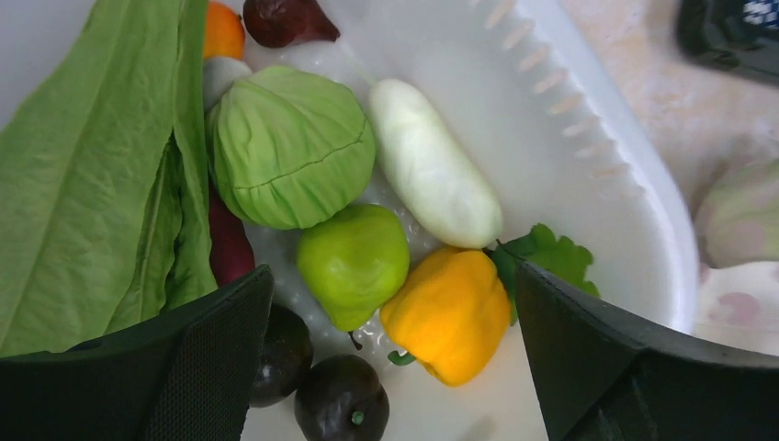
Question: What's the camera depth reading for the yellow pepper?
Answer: 23.4 centimeters

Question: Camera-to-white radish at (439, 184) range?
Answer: 24.6 centimeters

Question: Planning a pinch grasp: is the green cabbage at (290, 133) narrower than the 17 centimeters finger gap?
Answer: yes

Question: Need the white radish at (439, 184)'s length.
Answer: 12.5 centimeters

